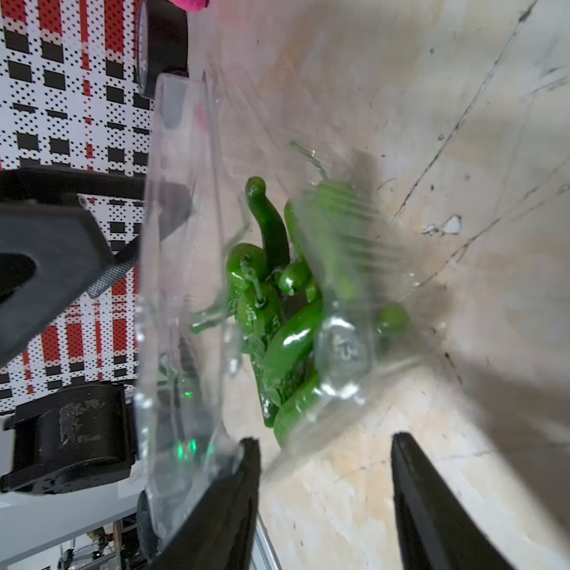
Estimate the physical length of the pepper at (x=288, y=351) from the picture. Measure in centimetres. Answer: 3.8 cm.
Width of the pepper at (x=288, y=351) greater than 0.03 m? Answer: No.
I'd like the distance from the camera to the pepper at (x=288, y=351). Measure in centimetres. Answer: 11.6 cm.
